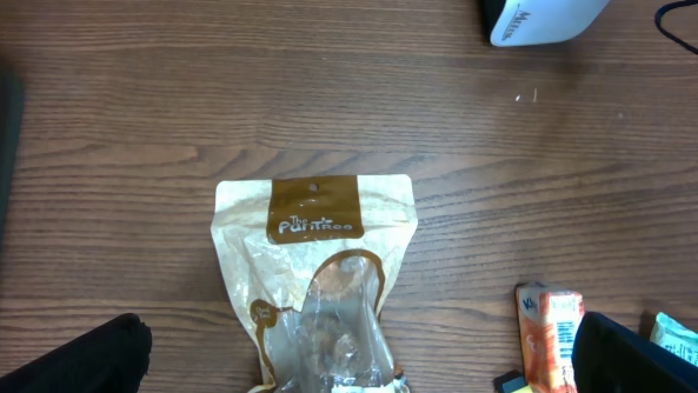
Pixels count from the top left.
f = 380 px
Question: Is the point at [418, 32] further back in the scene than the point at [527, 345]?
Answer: Yep

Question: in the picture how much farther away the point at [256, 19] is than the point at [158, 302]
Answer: About 4 centimetres

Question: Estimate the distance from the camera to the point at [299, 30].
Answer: About 33 centimetres

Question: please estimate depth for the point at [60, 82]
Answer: About 31 centimetres

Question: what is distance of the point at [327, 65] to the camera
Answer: About 33 centimetres

